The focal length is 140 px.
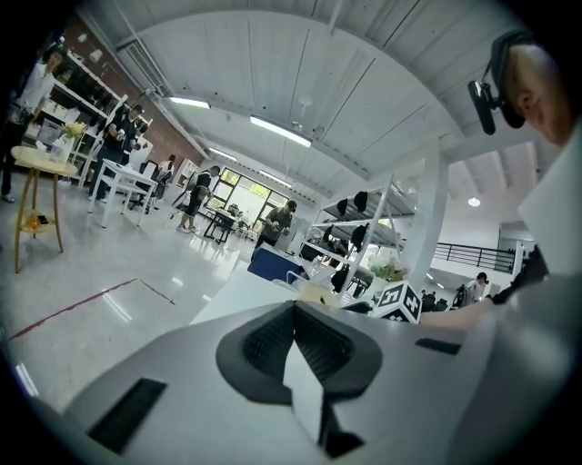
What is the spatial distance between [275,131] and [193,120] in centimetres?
338.6

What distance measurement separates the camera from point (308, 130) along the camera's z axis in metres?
2.18

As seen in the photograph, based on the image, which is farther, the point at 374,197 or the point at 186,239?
the point at 186,239

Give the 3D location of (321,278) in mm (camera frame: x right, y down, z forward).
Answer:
(293, 436, 1271)

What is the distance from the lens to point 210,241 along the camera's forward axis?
3.02m

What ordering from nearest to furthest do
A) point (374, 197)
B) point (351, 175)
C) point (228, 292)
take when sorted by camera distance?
point (228, 292) → point (374, 197) → point (351, 175)

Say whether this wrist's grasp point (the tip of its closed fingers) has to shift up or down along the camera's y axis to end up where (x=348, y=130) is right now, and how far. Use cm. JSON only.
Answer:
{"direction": "up", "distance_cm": 169.1}

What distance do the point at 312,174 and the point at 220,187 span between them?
304.9cm

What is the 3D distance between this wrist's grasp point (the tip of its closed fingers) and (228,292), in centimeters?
34.7

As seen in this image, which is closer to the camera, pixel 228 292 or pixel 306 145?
pixel 228 292

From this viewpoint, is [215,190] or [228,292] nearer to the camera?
[228,292]

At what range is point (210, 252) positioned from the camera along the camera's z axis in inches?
96.51

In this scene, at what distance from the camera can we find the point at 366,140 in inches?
69.48

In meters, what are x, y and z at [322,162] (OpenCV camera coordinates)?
(0.736, -1.685, 2.971)

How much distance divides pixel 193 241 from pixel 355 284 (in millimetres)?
4028

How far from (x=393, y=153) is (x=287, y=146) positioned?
228.2cm

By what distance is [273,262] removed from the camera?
187.7 centimetres

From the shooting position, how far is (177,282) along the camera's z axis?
47.27 inches

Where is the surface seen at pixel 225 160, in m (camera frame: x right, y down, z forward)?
(-2.327, -2.590, 4.229)

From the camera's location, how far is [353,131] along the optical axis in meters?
1.74

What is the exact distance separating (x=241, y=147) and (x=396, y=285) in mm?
4948

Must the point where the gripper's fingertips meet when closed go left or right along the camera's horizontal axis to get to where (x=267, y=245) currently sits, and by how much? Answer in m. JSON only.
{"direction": "left", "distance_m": 0.395}

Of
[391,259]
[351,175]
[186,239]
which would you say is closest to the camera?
[391,259]

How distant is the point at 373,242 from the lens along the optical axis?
5.788ft

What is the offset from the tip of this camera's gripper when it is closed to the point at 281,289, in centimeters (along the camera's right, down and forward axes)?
(-5.2, 20.0, 48.3)

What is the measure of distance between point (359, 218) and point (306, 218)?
2582mm

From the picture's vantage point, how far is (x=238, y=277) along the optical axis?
0.50 meters
